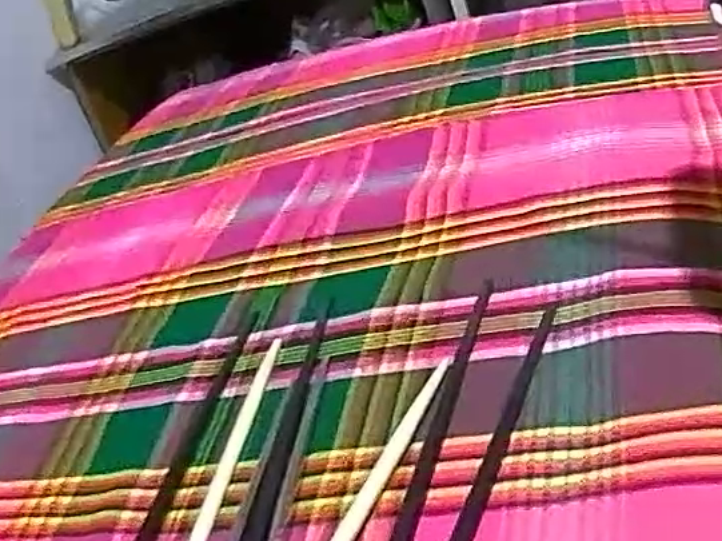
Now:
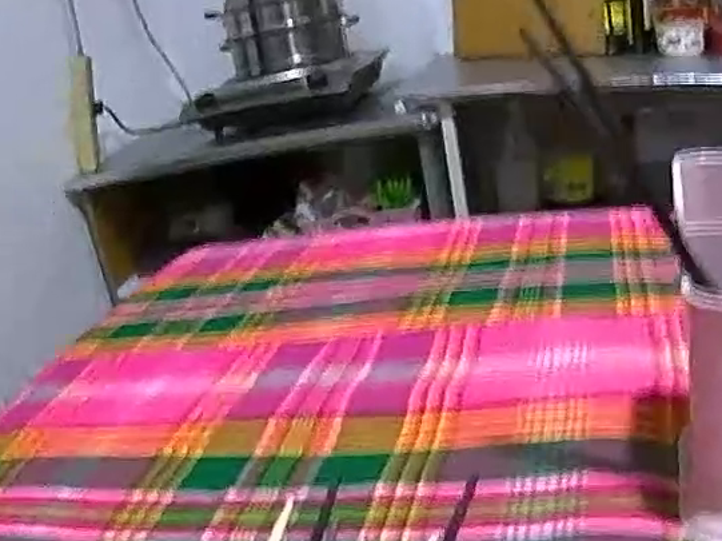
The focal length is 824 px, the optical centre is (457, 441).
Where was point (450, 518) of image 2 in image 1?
[461, 338]
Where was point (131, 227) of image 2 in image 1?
[123, 94]
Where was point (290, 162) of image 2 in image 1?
[278, 0]
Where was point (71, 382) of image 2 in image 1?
[44, 252]
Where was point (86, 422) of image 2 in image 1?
[59, 292]
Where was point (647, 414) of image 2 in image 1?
[689, 194]
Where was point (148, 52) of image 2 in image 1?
out of view
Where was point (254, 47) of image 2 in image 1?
out of view
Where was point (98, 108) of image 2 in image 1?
out of view
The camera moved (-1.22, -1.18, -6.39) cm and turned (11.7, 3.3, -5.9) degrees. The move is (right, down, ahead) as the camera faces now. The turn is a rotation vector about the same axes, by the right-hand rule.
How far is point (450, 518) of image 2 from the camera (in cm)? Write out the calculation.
In image 1: (461, 338)
Lens distortion: small
Without the rotation = (461, 338) rotated by (-11.7, -3.3, 5.9) degrees = (415, 505)
Parallax in x = 415 - 450 = -35 px
Pixels from centre = 415 - 457 = -42 px
Depth = (focal length * move right - pixels from centre * move ahead) / parallax = (824 * (-1.22) - (-42) * (-6.39)) / (-35) = (-1005.28 - 268.38) / (-35) = -1273.66 / (-35) = 36.4 cm
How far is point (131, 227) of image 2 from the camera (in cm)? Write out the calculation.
In image 1: (123, 94)
Lens distortion: too large to triangulate
Estimated depth ≈ 157.9 cm
